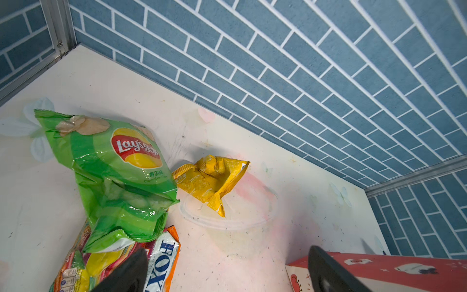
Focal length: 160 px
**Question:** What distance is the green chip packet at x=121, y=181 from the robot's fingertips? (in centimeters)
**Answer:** about 17.9 cm

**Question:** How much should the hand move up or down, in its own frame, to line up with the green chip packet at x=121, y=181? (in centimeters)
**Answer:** down: 2.9 cm

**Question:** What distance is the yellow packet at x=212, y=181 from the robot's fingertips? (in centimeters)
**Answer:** about 21.9 cm

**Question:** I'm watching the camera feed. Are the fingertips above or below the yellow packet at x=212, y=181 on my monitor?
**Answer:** below

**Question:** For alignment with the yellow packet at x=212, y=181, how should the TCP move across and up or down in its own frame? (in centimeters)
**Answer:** left: 2.6 cm; down: 8.7 cm

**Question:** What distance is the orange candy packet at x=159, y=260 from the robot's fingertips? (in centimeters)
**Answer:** about 17.8 cm

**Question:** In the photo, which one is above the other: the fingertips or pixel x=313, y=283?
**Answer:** the fingertips

